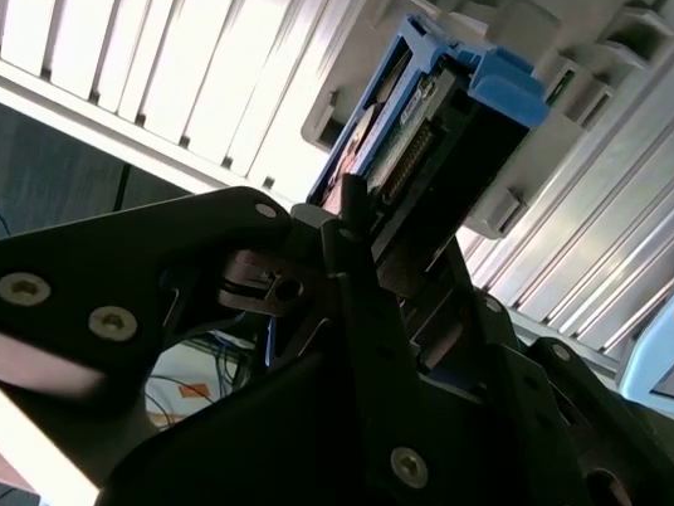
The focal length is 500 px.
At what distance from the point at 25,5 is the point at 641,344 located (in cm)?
61.4

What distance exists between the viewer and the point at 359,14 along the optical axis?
0.376 m

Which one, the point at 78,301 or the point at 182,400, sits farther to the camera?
the point at 182,400

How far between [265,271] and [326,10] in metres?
0.331

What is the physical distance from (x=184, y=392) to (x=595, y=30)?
147.9 cm

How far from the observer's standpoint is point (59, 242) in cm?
8.1

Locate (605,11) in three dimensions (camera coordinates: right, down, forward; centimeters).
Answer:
(19.9, -17.9, 36.2)

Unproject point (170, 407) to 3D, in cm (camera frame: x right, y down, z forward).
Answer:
(-52.7, 48.9, 158.2)

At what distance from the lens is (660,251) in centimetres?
46.5

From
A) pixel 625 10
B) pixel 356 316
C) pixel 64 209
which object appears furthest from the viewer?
pixel 64 209

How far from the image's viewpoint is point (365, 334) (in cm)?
8.8

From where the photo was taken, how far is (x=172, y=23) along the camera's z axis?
1.285 feet

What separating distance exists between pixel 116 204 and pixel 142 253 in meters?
1.399

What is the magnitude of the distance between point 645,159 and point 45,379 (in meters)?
0.480

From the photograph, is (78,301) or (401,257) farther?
(401,257)

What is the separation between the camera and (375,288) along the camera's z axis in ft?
0.334

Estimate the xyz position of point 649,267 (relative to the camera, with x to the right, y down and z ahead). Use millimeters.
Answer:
(306, 14, 473)

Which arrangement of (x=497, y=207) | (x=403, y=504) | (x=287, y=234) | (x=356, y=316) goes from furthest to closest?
(x=497, y=207), (x=287, y=234), (x=356, y=316), (x=403, y=504)

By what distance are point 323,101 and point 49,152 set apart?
1.194 meters

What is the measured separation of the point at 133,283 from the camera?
0.080 m

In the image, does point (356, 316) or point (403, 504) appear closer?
point (403, 504)

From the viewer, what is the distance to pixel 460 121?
11.8 centimetres

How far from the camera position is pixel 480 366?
10.4cm
